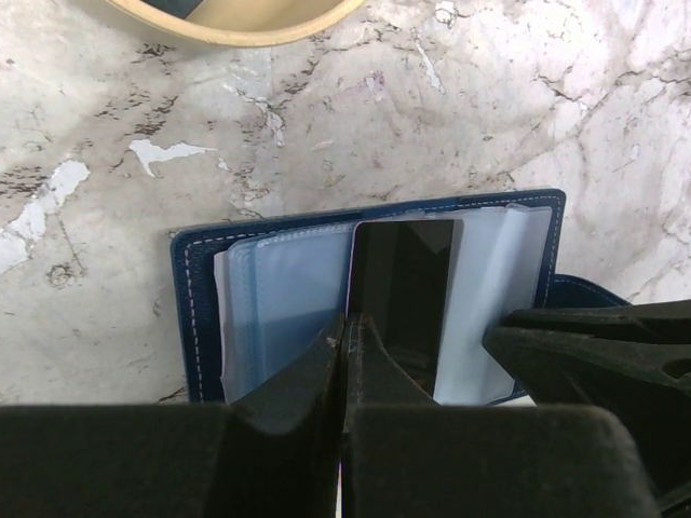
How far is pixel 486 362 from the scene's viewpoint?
0.204m

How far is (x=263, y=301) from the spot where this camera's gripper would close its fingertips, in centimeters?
2.9

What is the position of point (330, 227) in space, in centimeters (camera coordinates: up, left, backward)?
(0.9, 0.4, -14.1)

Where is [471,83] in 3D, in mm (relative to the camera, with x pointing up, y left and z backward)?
(61, -44, -161)

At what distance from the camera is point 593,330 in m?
0.166

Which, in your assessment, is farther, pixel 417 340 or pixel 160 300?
pixel 417 340

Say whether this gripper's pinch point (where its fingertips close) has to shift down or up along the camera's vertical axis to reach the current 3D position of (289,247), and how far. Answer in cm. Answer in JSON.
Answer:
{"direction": "up", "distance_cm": 2.4}

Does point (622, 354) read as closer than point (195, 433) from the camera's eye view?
No

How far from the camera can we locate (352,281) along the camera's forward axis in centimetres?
14.9

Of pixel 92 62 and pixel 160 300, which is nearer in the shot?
pixel 92 62

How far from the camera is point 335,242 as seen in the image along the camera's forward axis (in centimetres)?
14.2

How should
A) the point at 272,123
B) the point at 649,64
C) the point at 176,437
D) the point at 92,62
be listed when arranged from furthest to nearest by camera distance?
1. the point at 649,64
2. the point at 272,123
3. the point at 92,62
4. the point at 176,437

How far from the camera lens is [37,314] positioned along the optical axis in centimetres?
12.2

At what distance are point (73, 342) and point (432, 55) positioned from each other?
5.38 inches

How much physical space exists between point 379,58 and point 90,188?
0.089 metres

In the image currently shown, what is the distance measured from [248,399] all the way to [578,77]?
180 mm

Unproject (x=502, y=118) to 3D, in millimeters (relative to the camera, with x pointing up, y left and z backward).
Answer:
(53, -59, -173)

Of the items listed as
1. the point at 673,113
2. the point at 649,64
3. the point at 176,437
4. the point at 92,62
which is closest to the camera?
the point at 176,437

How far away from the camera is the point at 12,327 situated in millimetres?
121

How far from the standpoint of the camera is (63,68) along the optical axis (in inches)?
4.30

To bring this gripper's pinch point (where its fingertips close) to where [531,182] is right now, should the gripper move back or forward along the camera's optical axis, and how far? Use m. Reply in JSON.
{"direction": "forward", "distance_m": 0.041}

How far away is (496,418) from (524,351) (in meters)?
0.157

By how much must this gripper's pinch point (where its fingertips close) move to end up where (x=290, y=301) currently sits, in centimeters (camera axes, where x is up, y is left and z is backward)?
(0.8, 1.7, 0.9)

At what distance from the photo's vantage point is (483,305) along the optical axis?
191 millimetres

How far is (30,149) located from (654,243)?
28.3 cm

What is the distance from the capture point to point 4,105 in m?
0.107

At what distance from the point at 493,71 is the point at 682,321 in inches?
4.15
